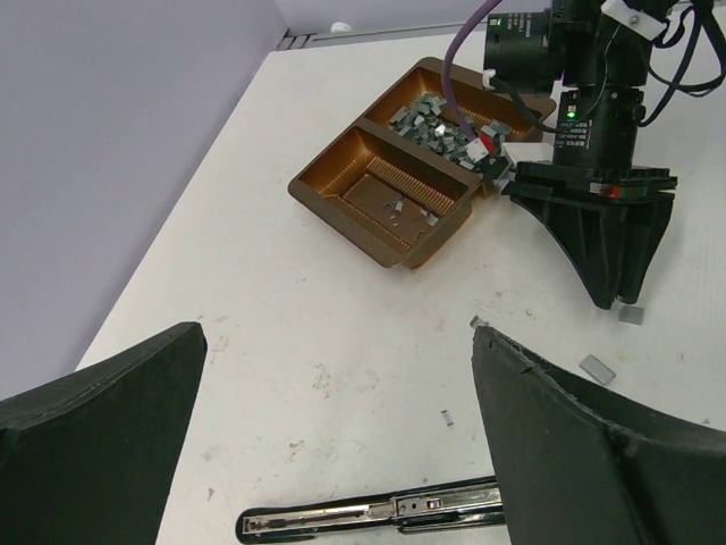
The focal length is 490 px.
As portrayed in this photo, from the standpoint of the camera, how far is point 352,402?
0.46 meters

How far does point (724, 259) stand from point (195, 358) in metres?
0.44

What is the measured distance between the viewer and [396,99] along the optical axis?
60.8 centimetres

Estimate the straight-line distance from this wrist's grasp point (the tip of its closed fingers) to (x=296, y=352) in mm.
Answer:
374

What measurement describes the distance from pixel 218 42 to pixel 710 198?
2.255ft

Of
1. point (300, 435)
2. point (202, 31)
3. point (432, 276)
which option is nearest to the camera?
point (300, 435)

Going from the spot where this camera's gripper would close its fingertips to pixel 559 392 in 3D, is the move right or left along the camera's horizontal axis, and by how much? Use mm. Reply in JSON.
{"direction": "right", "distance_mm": 45}

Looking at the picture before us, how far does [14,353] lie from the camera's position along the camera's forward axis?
563 millimetres

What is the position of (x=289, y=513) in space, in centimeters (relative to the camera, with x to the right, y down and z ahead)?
(-6.1, 20.0, 40.2)

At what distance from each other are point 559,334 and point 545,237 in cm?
10.1

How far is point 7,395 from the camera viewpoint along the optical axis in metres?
0.56

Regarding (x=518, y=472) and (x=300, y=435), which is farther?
(x=300, y=435)

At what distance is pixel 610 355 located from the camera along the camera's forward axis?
0.40 metres

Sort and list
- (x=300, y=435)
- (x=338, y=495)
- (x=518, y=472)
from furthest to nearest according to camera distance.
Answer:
(x=300, y=435) > (x=338, y=495) > (x=518, y=472)

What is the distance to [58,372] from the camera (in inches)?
24.19

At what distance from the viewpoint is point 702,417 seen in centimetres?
35.8

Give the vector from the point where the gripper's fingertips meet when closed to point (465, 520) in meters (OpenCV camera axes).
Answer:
(0.085, 0.168, 0.218)

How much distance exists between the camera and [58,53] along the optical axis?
554 mm

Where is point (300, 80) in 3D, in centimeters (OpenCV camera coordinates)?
(-9.8, -29.9, 76.4)

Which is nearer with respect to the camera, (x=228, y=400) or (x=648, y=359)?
(x=648, y=359)

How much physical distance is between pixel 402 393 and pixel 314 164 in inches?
11.24

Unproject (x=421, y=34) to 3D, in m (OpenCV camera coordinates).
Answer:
(0.086, -0.351, 0.729)

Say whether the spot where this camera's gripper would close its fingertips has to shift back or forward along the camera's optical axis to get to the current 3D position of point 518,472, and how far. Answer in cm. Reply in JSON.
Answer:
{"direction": "back", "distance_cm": 4.3}

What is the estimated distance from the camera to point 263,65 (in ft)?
2.71

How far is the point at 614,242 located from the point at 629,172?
0.167 ft

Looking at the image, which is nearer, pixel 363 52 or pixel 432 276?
pixel 432 276

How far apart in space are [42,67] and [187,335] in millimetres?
569
